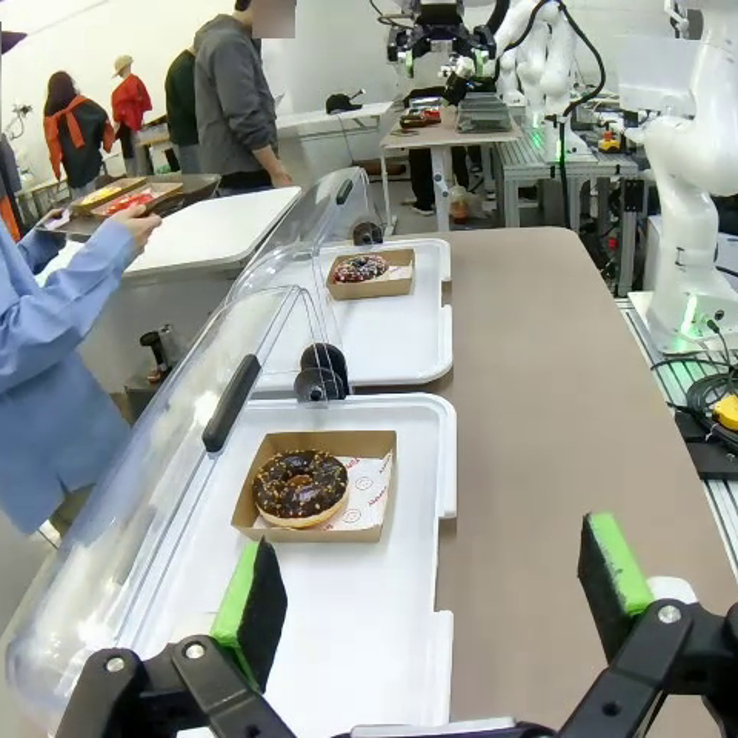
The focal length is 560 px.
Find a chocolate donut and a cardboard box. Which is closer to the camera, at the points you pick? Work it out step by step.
Chocolate donut: pixel (299, 488), depth: about 51.9 cm
Cardboard box: pixel (365, 445), depth: about 57.1 cm
Compare the depths: 51.9 < 57.1
Closer: chocolate donut
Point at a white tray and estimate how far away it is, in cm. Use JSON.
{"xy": [365, 654], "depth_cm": 39.1}
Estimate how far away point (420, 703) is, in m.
0.344
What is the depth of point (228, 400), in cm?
34.9
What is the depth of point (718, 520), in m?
0.607
